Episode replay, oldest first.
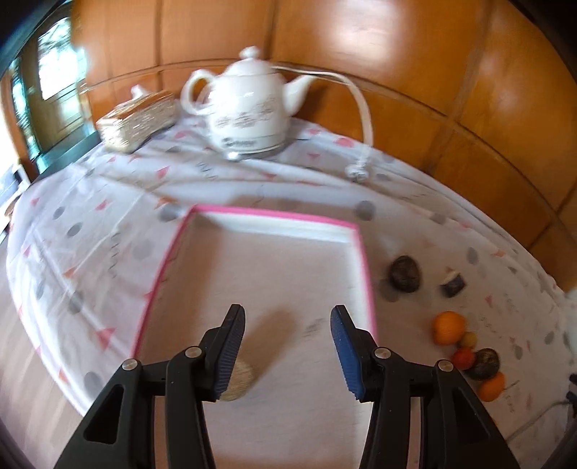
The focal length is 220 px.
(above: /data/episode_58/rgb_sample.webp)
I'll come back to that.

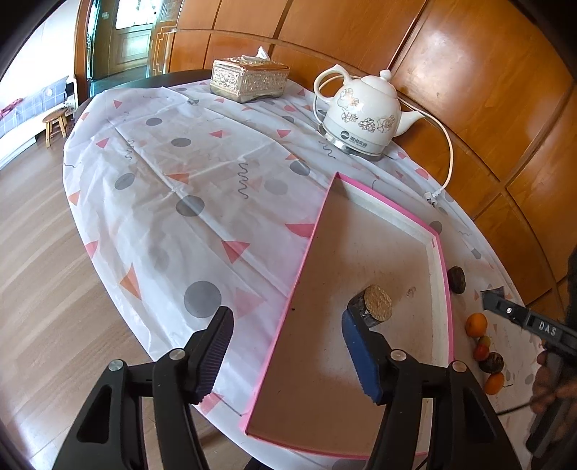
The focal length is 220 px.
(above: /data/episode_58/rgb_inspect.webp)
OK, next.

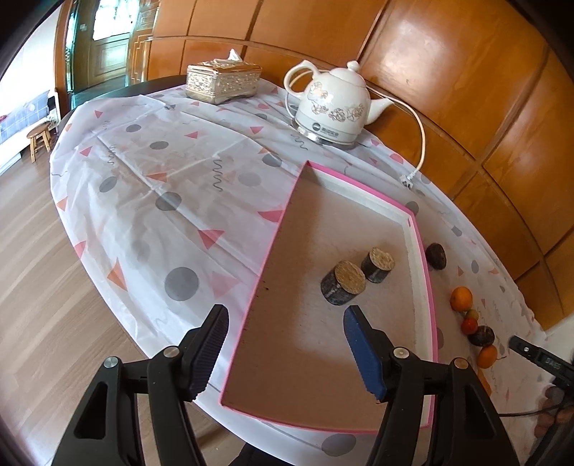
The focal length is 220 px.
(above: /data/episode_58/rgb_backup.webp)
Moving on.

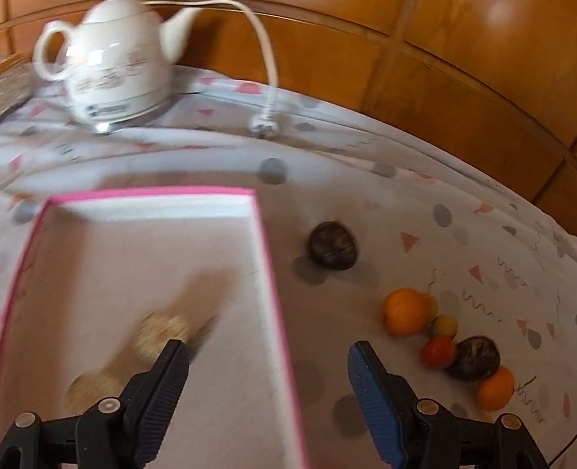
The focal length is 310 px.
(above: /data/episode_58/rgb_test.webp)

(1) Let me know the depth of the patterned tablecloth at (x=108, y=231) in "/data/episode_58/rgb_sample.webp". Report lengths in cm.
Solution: 22.8 centimeters
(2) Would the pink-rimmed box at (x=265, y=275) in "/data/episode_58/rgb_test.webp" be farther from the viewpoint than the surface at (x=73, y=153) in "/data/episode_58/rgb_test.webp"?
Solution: no
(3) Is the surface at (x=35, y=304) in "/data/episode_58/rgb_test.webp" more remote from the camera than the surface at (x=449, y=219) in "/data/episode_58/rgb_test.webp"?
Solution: no
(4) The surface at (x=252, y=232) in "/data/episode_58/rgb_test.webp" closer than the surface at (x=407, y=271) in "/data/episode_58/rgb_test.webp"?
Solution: yes
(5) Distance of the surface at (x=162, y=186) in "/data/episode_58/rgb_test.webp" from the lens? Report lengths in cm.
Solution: 27.0 centimeters
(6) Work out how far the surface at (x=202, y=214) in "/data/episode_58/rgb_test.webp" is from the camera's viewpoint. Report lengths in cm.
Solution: 25.2 centimeters
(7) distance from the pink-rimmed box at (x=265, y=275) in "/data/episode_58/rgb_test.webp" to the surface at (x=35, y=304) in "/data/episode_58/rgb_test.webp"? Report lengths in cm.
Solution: 17.5 centimeters
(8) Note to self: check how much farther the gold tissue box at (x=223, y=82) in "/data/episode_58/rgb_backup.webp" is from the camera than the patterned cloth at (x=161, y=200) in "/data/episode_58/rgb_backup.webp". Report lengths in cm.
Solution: 16.9 centimeters
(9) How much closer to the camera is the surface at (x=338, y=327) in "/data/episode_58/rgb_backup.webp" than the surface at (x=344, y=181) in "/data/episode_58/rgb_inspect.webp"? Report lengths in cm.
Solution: 9.4 centimeters
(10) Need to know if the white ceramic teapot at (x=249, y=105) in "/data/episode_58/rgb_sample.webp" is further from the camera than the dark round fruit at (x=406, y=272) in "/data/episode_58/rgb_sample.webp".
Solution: yes
